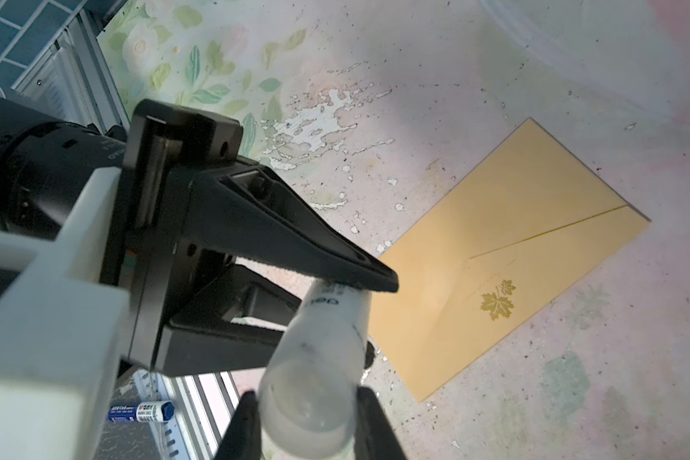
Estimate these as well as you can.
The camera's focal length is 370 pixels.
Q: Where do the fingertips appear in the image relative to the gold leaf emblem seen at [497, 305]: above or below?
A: Below.
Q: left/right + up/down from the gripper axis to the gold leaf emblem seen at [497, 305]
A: 6.5 inches right and 5.0 inches down.
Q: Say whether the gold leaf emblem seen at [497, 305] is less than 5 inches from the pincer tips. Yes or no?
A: No.
